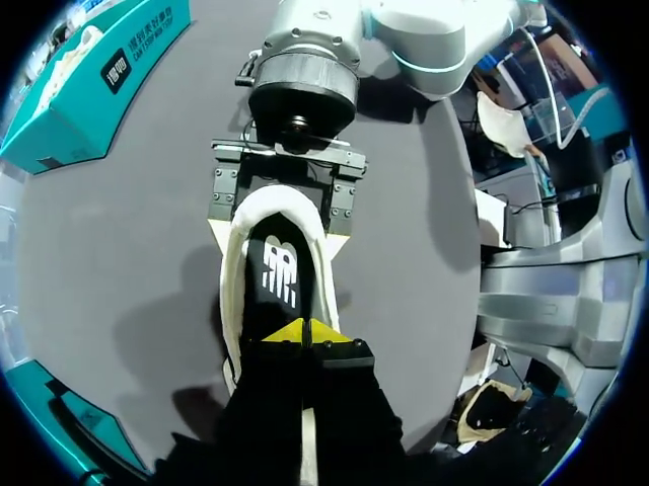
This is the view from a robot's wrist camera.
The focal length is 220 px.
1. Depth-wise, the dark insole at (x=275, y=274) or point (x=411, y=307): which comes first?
The dark insole at (x=275, y=274)
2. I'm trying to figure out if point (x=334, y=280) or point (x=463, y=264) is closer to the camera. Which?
Point (x=334, y=280)
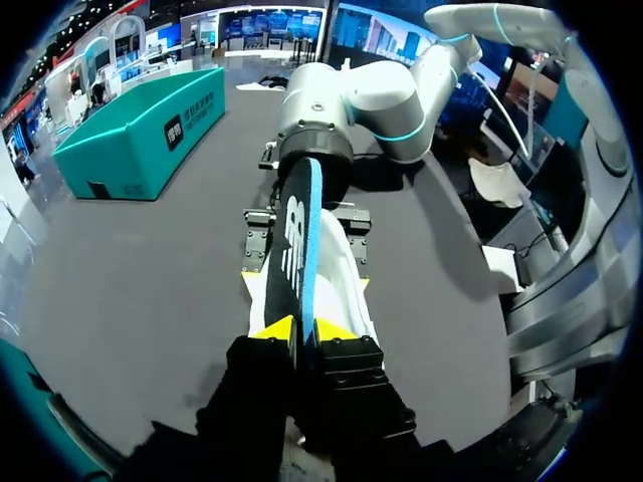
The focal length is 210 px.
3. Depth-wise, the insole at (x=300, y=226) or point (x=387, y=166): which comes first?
The insole at (x=300, y=226)
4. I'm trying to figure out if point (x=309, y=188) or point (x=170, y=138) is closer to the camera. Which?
Point (x=309, y=188)
